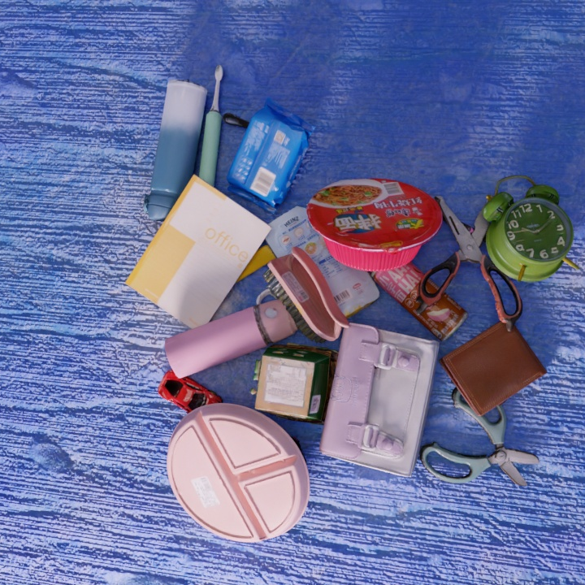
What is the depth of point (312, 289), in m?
1.05
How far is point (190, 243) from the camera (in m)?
1.15
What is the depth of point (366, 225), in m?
1.04
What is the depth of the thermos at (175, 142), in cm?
117.3
